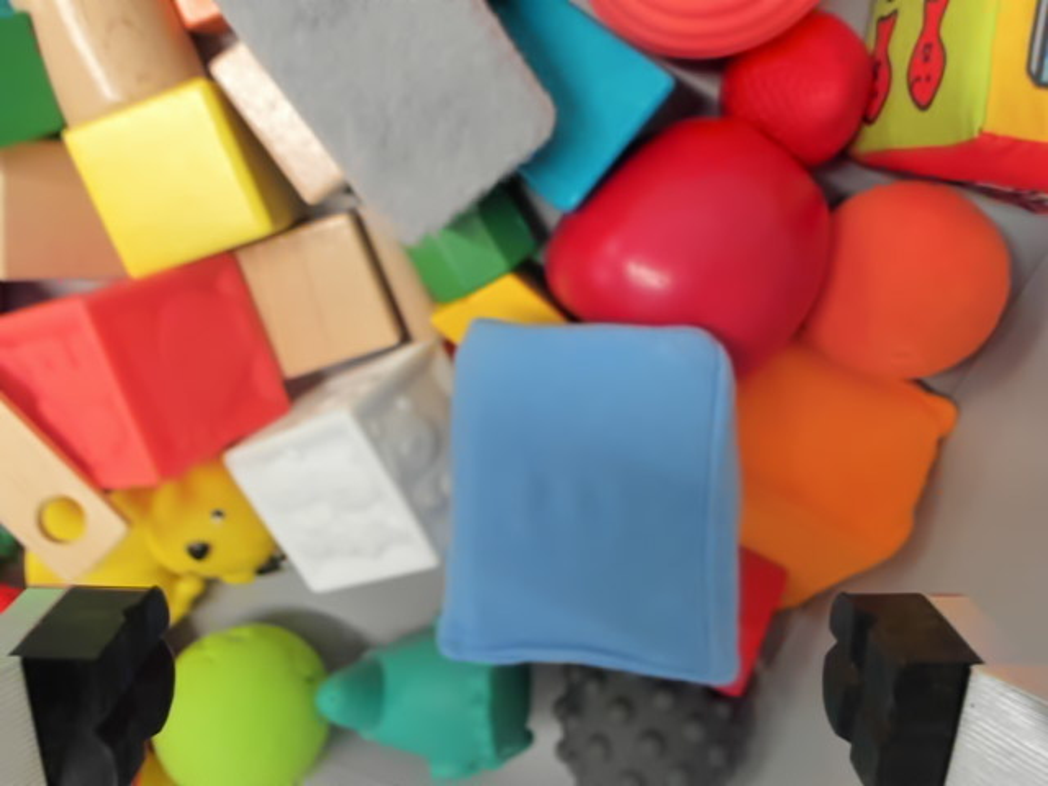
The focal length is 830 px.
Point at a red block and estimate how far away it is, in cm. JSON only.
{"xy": [143, 375], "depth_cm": 23.4}
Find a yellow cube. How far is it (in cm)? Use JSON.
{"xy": [184, 187], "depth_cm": 23.5}
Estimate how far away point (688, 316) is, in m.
0.227
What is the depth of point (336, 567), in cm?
26.4
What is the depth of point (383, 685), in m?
0.295
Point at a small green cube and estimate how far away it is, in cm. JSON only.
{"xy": [488, 238], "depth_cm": 25.0}
